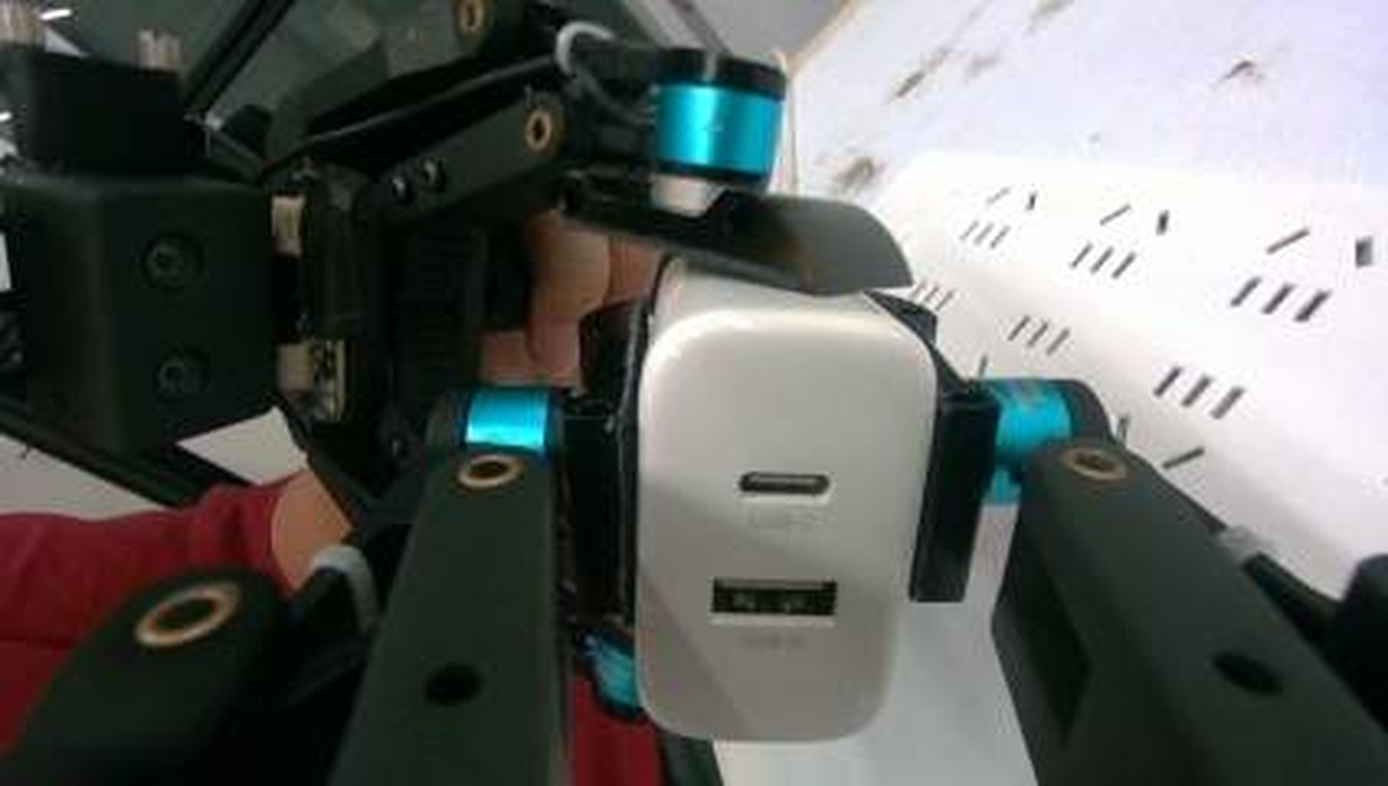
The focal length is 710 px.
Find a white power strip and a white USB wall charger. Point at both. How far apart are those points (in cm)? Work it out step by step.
White power strip: pixel (1180, 309), depth: about 15.9 cm
White USB wall charger: pixel (784, 525), depth: about 8.5 cm
Difference in the image plane: about 10.5 cm
Depth difference = 15.9 - 8.5 = 7.4 cm
Straight-line distance = sqrt(difference in the image plane^2 + depth difference^2) = sqrt(10.5^2 + 7.4^2) = 12.8 cm
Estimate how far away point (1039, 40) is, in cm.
31.4
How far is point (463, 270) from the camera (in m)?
0.144
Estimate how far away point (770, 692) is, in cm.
9.2
